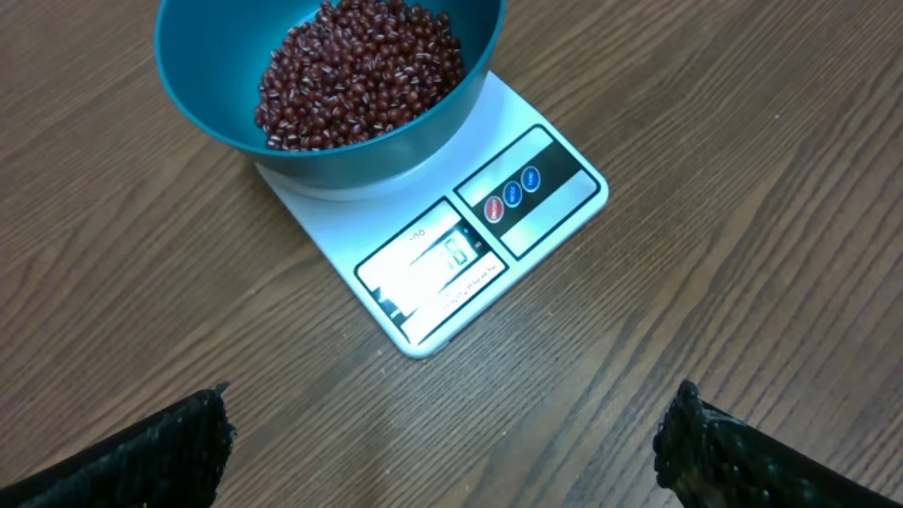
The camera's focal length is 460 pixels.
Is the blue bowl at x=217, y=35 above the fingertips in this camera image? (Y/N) Y.
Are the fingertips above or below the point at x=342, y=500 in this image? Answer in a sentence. In the image, the fingertips are above the point at x=342, y=500.
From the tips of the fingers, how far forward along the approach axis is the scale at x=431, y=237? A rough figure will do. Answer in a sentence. To be level with the scale at x=431, y=237, the gripper must still advance 16cm.
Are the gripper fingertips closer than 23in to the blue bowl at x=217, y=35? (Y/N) Y
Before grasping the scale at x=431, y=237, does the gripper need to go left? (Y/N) Y
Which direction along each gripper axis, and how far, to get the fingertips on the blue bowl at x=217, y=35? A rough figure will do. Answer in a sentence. In the end effector's own frame, reaching the blue bowl at x=217, y=35 takes a move of 13cm to the left, 7cm up and 21cm forward.
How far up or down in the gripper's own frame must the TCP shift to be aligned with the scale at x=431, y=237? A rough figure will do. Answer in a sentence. The TCP, moving up or down in the end effector's frame to center on the scale at x=431, y=237, needs to go 3cm down.
